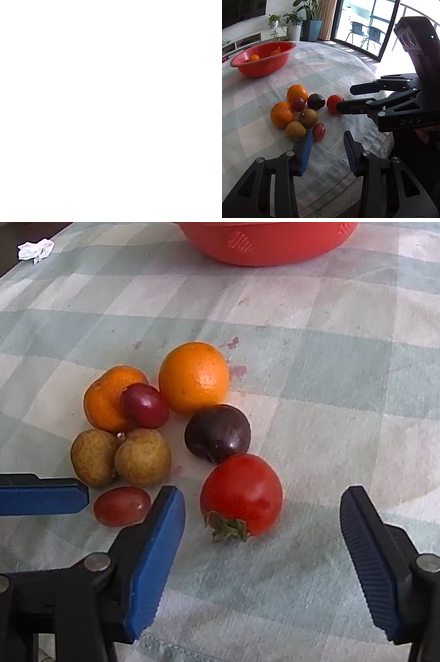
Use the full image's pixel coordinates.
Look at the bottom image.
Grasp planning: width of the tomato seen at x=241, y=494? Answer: approx. 0.03 m
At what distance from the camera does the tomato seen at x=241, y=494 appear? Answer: approx. 0.13 m
